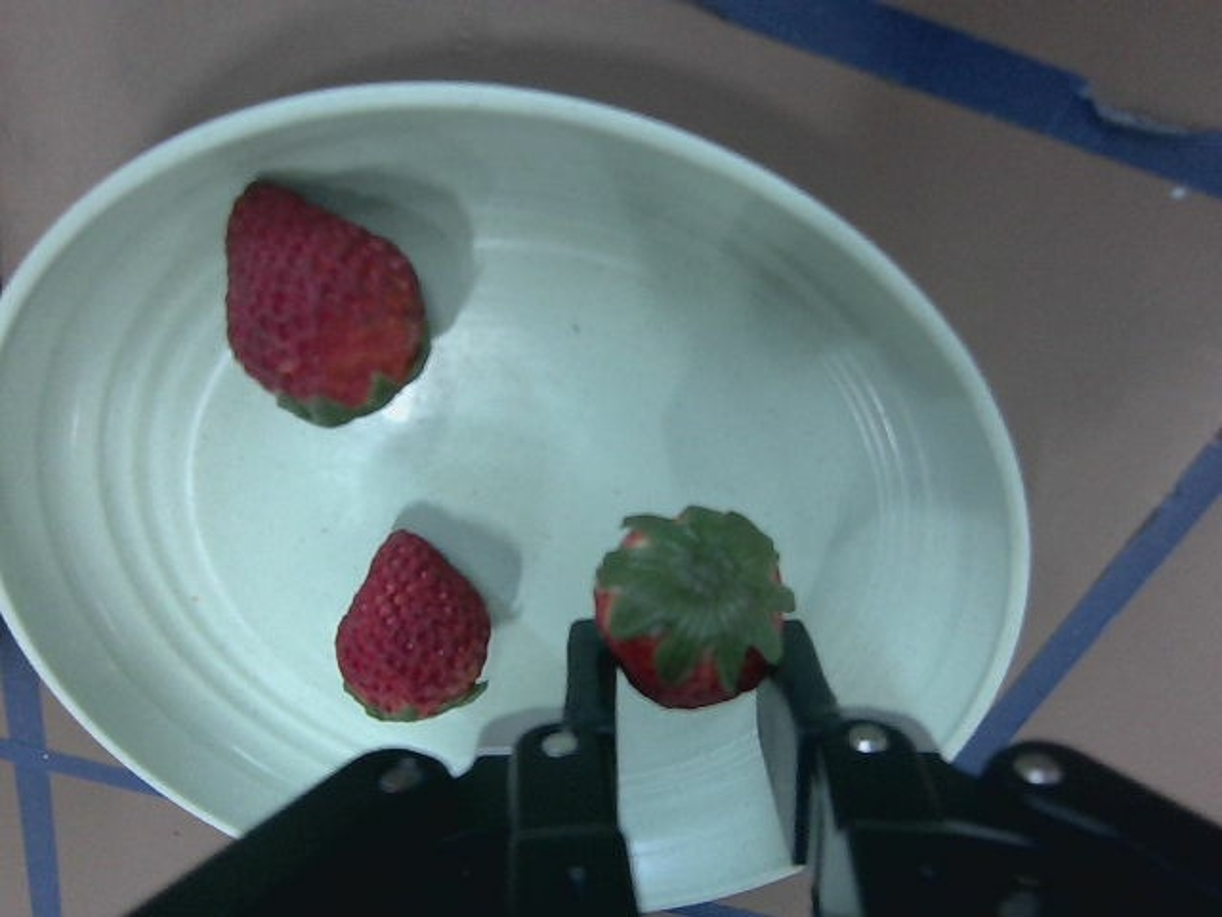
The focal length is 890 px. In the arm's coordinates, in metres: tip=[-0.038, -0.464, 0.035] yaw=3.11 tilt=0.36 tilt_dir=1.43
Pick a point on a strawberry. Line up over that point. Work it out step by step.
Strawberry: at (692, 627)
Going straight down, the gripper lands at: (690, 552)
Offset right in the image ≈ 0.000 m
Offset up in the image ≈ 0.028 m, ignoring height (the point only appears below the landing spot because of the viewpoint)
Image right, in the arm's axes = (cos(yaw), sin(yaw)) = (cos(3.11), sin(3.11)) = (-1.000, 0.032)
Image up, in the arm's axes = (-sin(yaw), cos(yaw)) = (-0.032, -1.000)
Move = offset right × image right + offset up × image up = 0.000 × (-1.000, 0.032) + 0.028 × (-0.032, -1.000) = (-0.001, -0.028) m
New position = tip + move = (-0.038, -0.464) + (-0.001, -0.028) = (-0.039, -0.492) m
Distance to move = √((-0.001)² + (-0.028)²) = 0.028 m
Lined up to begin with (within 0.02 m)? 0.028 ≥ 0.02, so no
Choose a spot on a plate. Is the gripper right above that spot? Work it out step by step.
Plate: at (802, 381)
Going straight down, the gripper lands at: (690, 552)
Offset right in the image ≈ 0.019 m
Offset up in the image ≈ 0.045 m
Image right, in the arm's axes = (cos(yaw), sin(yaw)) = (cos(3.11), sin(3.11)) = (-1.000, 0.032)
Image up, in the arm's axes = (-sin(yaw), cos(yaw)) = (-0.032, -1.000)
Move = offset right × image right + offset up × image up = 0.019 × (-1.000, 0.032) + 0.045 × (-0.032, -1.000) = (-0.020, -0.044) m
New position = tip + move = (-0.038, -0.464) + (-0.020, -0.044) = (-0.058, -0.508) m
Distance to move = √((-0.020)² + (-0.044)²) = 0.048 m
Lined up (within 0.02 m)? 0.048 ≥ 0.02, so no
